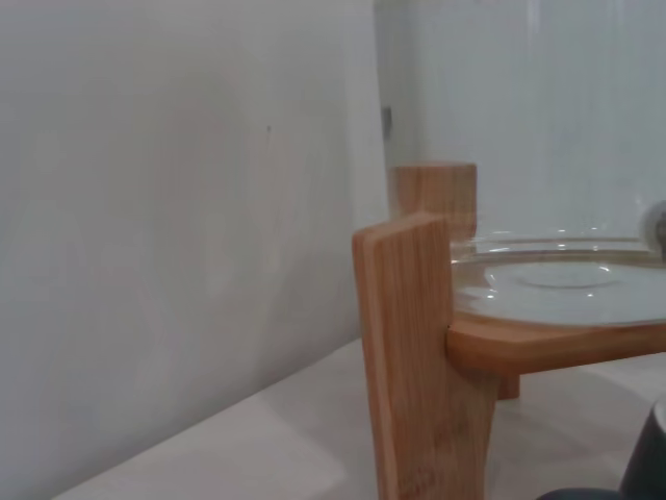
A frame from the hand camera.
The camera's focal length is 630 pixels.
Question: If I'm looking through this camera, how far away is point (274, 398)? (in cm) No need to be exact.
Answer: 40 cm

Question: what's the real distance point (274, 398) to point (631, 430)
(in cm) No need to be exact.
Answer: 21 cm

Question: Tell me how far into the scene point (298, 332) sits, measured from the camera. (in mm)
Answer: 445 mm

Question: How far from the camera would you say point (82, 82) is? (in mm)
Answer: 315 mm

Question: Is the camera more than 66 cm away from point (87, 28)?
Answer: no

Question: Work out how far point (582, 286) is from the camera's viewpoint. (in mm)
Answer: 245 mm

